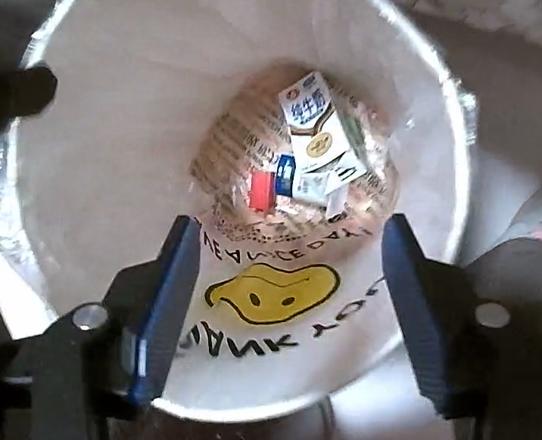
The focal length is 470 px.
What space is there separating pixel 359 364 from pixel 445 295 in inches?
5.68

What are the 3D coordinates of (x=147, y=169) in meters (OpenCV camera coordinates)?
(-0.100, -0.038, 0.367)

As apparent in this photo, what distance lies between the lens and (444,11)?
0.596ft

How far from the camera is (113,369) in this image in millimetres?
75

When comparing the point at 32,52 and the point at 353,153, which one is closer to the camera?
the point at 32,52

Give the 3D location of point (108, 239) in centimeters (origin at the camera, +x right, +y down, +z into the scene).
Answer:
(-11.2, 1.7, 31.1)

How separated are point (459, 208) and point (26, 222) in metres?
0.23

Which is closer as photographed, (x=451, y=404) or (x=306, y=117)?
(x=451, y=404)

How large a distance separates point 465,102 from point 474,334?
131 millimetres

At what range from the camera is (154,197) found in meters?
0.37

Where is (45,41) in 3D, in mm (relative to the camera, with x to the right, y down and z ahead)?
(-130, -95, 228)

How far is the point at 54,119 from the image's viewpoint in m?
0.26

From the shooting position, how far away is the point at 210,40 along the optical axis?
1.069ft

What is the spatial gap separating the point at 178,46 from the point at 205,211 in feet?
0.55

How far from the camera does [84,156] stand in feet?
0.98

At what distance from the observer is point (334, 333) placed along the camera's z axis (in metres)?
0.28

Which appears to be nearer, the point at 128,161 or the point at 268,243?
the point at 128,161

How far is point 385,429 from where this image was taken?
492mm

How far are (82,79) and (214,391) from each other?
0.677ft

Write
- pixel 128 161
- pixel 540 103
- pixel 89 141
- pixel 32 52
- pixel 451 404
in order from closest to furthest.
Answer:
1. pixel 451 404
2. pixel 32 52
3. pixel 89 141
4. pixel 128 161
5. pixel 540 103

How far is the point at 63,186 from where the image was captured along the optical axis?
28.1 cm

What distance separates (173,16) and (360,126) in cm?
23.7

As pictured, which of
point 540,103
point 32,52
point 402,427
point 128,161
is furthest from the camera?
point 402,427
